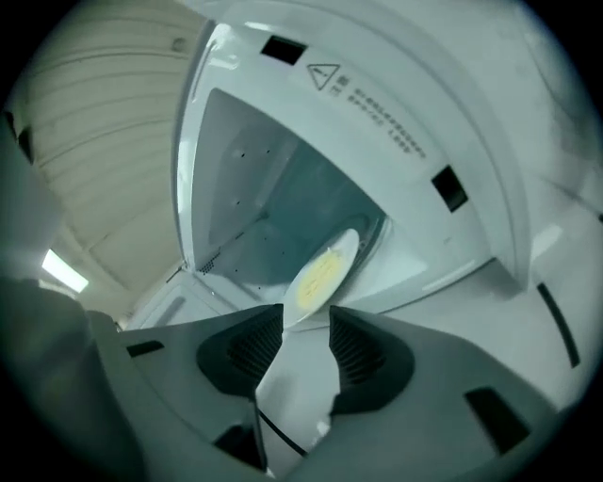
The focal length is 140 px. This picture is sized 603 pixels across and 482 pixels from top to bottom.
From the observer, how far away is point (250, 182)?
24.7 cm

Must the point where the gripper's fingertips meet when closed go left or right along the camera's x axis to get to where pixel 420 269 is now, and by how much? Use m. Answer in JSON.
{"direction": "right", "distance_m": 0.084}

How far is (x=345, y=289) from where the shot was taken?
0.138 meters

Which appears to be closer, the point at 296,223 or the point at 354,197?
the point at 354,197

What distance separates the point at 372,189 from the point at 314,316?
0.526 ft

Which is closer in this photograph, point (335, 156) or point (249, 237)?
point (335, 156)

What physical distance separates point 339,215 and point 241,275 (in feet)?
0.901

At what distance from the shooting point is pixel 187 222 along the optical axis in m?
0.139

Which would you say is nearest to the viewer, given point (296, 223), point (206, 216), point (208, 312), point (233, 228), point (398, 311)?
point (398, 311)

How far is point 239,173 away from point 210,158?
4.00 inches

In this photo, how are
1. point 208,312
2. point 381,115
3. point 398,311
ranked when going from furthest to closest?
point 208,312 > point 398,311 > point 381,115

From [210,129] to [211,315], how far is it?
0.898 feet

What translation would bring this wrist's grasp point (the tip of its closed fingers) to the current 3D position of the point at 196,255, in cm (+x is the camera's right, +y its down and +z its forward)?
(-15.9, -2.7, 8.6)

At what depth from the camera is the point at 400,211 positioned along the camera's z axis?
0.061 metres

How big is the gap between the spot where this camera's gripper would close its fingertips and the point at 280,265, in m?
0.269

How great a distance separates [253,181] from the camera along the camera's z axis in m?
0.258

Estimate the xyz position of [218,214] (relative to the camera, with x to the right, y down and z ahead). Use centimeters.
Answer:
(-13.6, -4.0, 21.0)

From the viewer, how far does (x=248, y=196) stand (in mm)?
283

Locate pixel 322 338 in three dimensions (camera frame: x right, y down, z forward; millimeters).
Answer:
(28, 138, 174)

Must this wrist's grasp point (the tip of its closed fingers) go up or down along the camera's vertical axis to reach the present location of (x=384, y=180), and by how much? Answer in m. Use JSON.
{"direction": "up", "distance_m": 0.080}

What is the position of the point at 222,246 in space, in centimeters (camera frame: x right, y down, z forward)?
(-17.1, 1.5, 28.4)

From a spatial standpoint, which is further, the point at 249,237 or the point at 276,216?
the point at 276,216

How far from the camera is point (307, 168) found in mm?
314

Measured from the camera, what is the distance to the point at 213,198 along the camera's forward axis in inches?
5.81

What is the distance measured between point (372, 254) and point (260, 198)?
0.291m

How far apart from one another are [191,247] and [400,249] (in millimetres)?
246

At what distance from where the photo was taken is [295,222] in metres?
0.415
